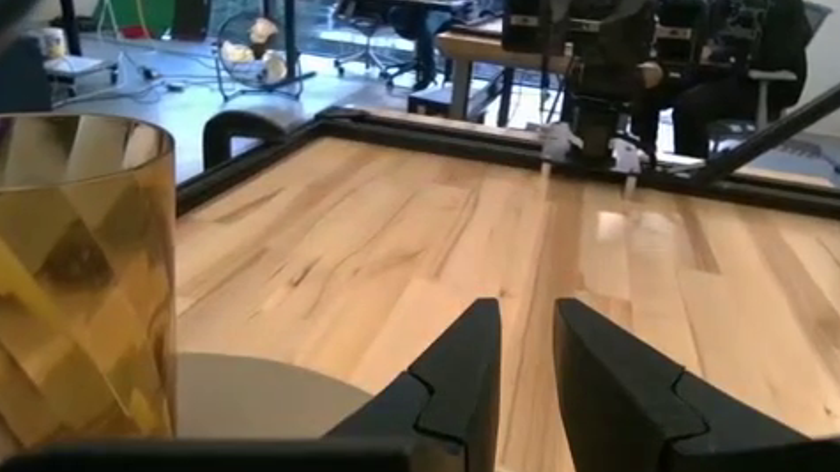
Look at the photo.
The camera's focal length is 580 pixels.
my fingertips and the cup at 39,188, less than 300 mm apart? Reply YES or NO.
YES
